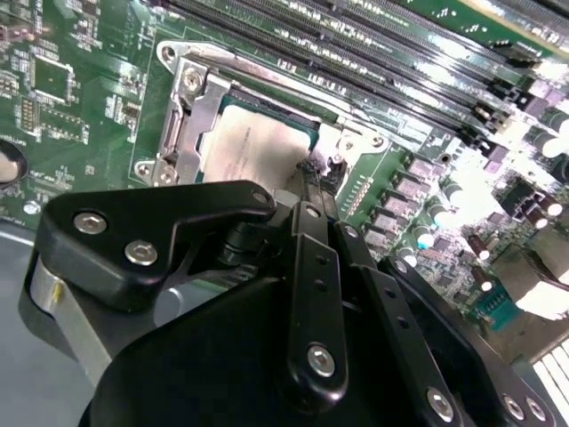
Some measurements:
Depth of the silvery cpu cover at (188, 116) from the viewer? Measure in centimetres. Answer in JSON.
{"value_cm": 14.8}
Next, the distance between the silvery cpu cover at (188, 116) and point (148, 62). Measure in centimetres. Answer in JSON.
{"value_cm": 2.6}
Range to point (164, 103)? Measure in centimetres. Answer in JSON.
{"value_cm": 15.1}
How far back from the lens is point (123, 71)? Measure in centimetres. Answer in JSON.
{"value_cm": 14.5}
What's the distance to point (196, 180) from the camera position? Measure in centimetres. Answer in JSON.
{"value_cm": 16.2}
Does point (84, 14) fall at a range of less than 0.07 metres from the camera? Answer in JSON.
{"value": false}
